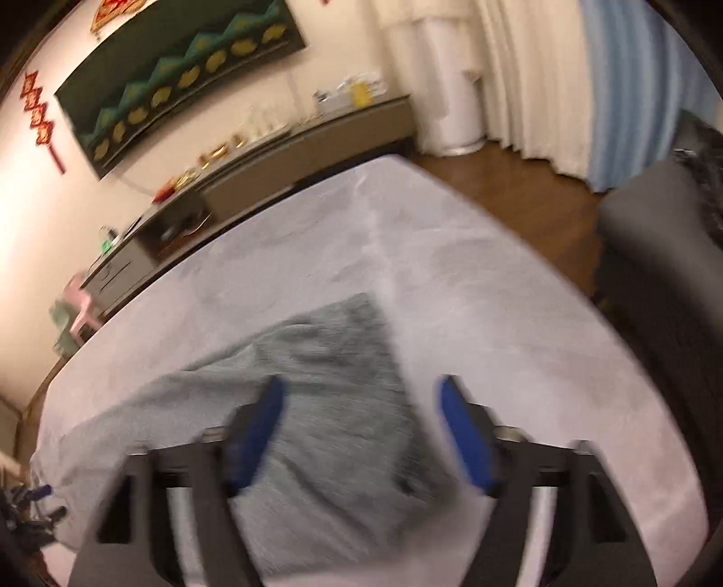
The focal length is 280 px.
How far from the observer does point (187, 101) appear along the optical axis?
3.313ft

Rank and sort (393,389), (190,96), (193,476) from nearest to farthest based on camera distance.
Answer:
(193,476)
(393,389)
(190,96)

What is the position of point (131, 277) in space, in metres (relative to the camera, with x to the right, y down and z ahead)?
(-1.451, -0.169, 1.304)

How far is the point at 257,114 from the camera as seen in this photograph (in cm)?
123.3

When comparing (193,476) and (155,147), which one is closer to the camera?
(193,476)

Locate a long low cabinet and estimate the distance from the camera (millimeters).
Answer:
[289,153], 1219 millimeters

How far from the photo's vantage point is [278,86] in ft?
3.923

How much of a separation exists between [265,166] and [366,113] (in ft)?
1.917

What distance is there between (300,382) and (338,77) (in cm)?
173.5

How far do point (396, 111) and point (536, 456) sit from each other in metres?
1.578

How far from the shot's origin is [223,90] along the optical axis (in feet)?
3.586

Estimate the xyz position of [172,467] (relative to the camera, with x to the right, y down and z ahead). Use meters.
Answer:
(-0.059, 0.051, 0.061)

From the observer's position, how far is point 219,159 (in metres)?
1.320

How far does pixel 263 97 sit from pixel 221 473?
1.784 metres

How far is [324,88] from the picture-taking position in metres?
1.279

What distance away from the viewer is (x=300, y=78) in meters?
1.199

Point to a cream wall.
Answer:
(49, 216)

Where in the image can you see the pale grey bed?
[475, 289]

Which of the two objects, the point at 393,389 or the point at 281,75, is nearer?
the point at 393,389

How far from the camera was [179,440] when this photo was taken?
24.9 cm

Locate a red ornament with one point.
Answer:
(40, 118)
